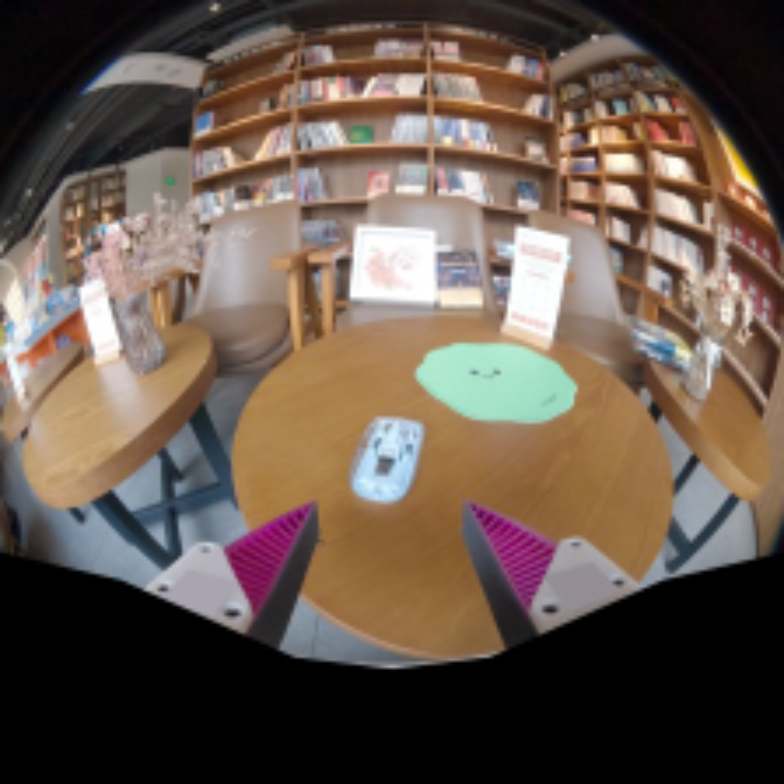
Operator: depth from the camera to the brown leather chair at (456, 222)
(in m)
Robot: 1.033 m
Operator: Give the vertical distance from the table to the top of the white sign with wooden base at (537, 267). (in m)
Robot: 0.205 m
